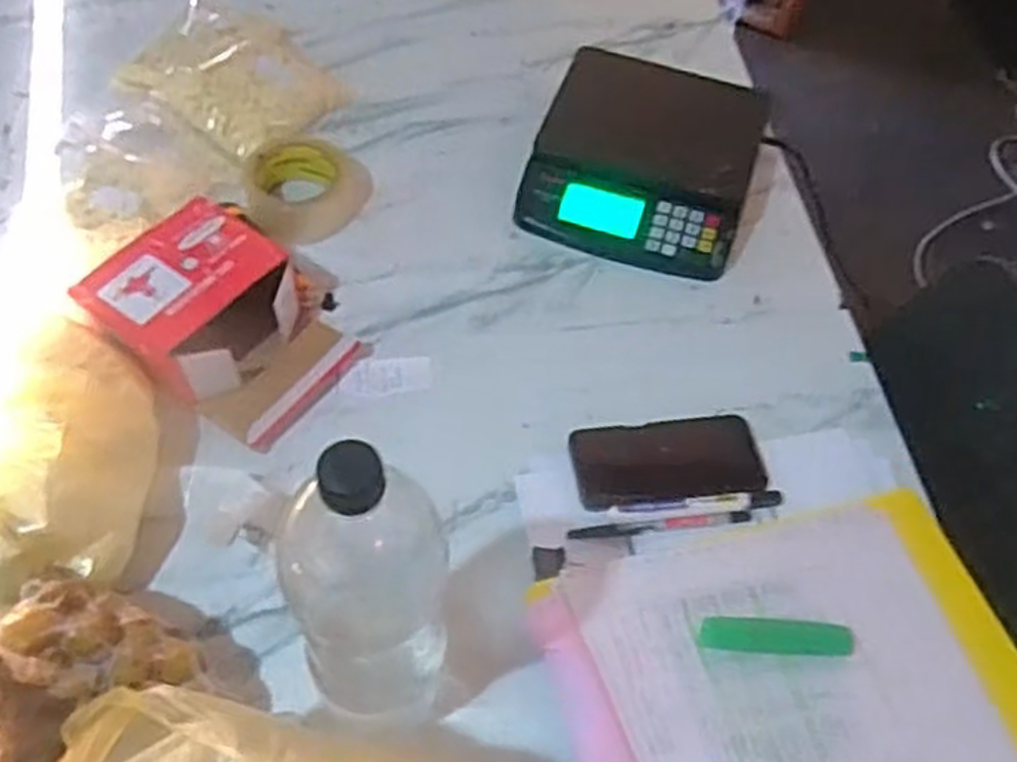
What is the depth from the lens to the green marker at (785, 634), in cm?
70.0
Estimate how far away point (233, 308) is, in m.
0.778
